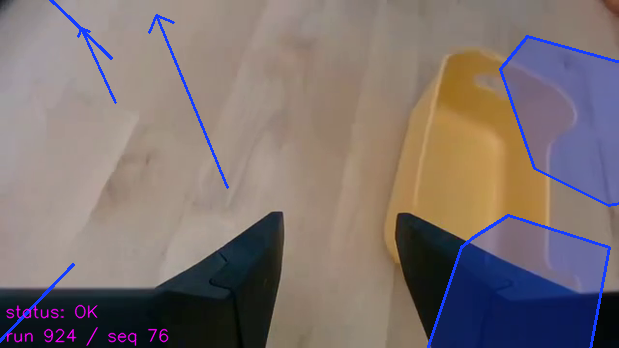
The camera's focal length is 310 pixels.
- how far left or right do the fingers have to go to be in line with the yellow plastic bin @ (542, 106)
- right 0.154 m
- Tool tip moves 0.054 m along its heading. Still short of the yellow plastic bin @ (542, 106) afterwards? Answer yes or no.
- yes
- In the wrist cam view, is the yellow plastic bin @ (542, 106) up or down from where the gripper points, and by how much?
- up 0.027 m
